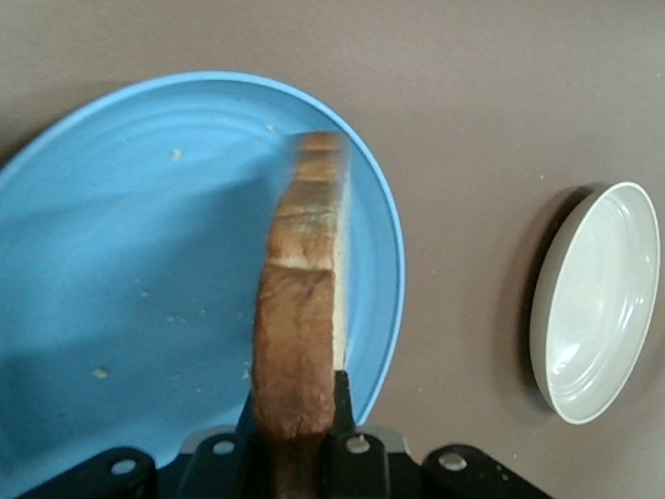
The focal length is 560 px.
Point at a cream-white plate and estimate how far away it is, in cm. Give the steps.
Position in the image: (597, 300)
Opposite edges: (561, 416), (628, 183)
Apparent size = sqrt((628 - 561)^2 + (416 - 183)^2) = 242 px
True size ≈ 19.7 cm
Distance = focal length * true size / apparent size = 560 * 19.7 / 242 = 45.6 cm
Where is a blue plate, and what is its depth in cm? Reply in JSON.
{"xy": [87, 270], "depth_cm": 19.7}
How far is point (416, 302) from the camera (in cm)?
33.7
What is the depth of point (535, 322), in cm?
41.1
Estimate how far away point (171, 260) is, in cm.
21.7
